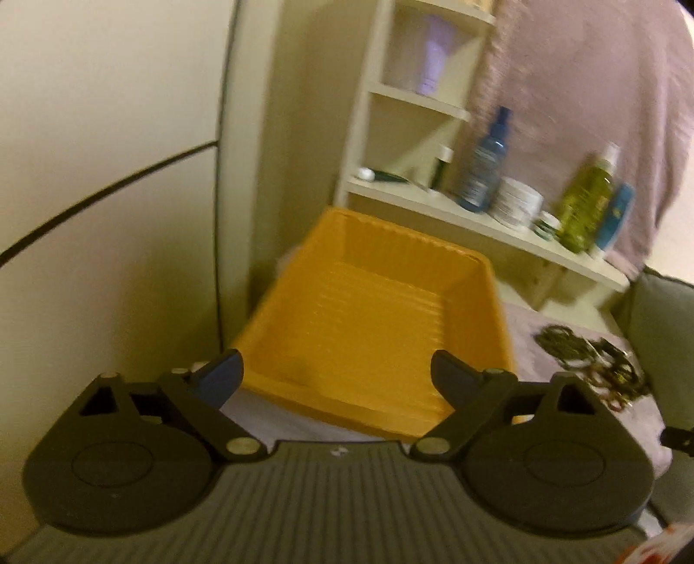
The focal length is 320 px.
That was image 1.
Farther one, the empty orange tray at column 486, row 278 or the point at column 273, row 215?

point at column 273, row 215

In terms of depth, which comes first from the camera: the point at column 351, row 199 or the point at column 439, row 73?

point at column 439, row 73

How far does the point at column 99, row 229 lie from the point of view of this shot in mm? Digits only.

266

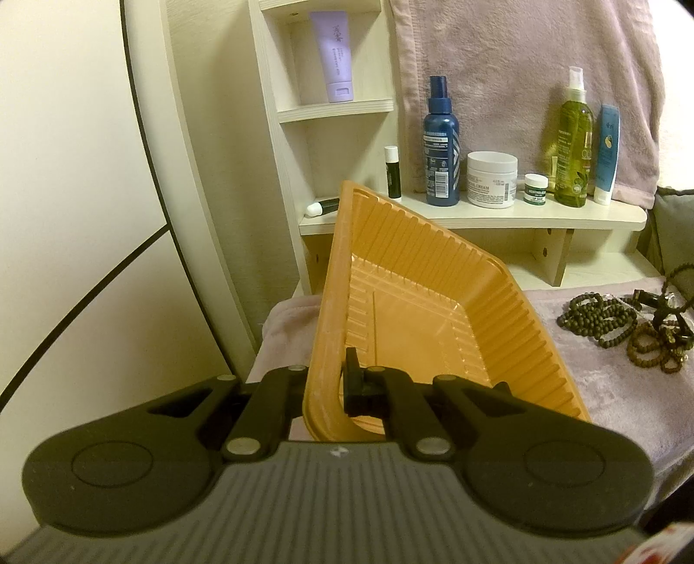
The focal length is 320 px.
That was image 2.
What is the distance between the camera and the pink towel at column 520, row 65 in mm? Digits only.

285

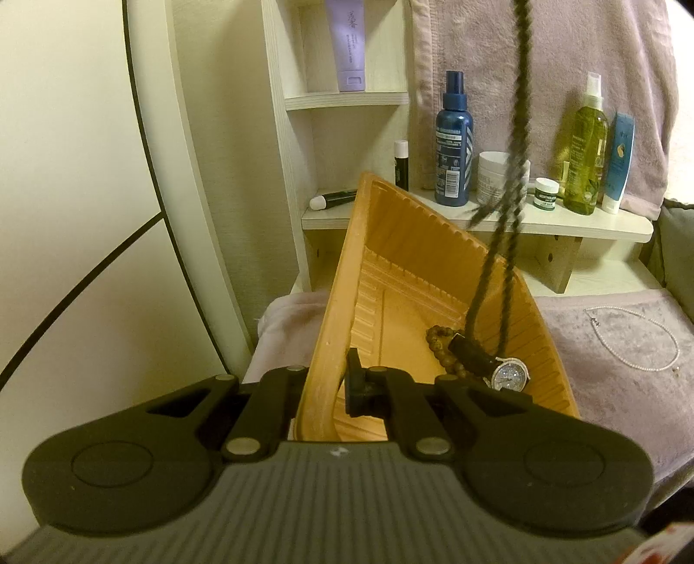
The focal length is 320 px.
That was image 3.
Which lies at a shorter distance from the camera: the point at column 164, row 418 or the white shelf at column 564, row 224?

point at column 164, row 418

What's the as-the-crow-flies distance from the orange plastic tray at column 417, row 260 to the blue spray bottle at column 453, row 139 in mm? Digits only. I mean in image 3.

136

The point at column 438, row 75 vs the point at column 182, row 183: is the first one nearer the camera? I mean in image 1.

yes

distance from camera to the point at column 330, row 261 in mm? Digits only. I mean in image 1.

376

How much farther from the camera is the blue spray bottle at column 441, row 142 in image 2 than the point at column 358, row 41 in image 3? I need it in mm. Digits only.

59

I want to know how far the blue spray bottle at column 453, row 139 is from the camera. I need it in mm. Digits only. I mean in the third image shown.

301

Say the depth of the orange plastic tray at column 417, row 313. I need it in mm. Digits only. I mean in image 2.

295

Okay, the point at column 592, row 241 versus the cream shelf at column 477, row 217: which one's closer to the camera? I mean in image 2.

cream shelf at column 477, row 217

